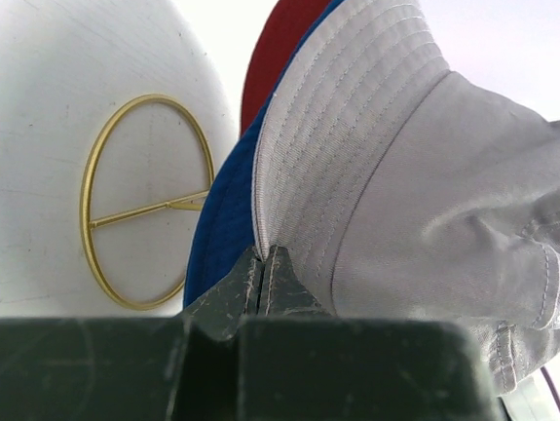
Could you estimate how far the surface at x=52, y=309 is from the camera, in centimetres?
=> That's 18.6cm.
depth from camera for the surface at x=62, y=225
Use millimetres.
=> Its depth is about 188mm.
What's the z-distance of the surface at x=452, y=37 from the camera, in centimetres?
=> It's 68.2cm away.
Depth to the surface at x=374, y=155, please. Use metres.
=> Close to 0.200m.
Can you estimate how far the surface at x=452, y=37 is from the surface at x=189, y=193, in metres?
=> About 0.620m.
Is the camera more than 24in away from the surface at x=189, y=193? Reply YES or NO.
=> NO
